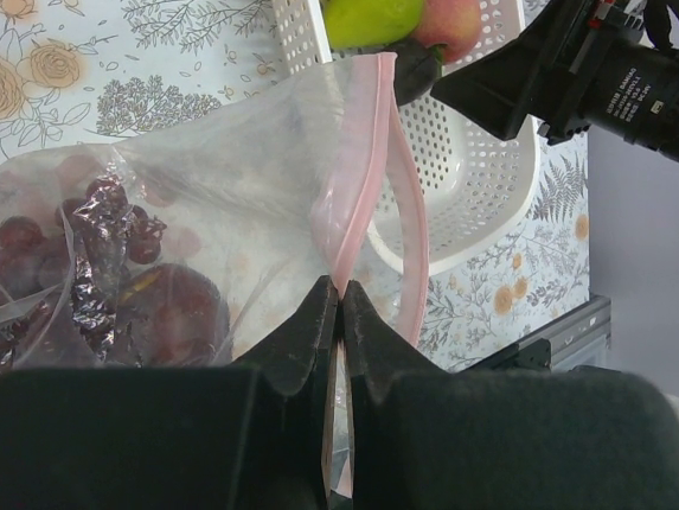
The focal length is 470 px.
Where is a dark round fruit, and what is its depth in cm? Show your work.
Pixel: (19, 233)
Endpoints: (20, 216), (20, 249)
Apparent size = 249 - 216 = 33 px
Actual size ≈ 2.0 cm
Depth = focal length · actual size / apparent size = 470 · 2.0 / 33 = 28.5 cm
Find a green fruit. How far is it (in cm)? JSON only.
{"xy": [375, 2], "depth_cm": 36.4}
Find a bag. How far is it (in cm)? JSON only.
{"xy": [189, 236], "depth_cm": 29.8}
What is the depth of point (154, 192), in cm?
30.7
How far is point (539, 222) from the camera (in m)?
0.640
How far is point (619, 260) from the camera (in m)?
0.754
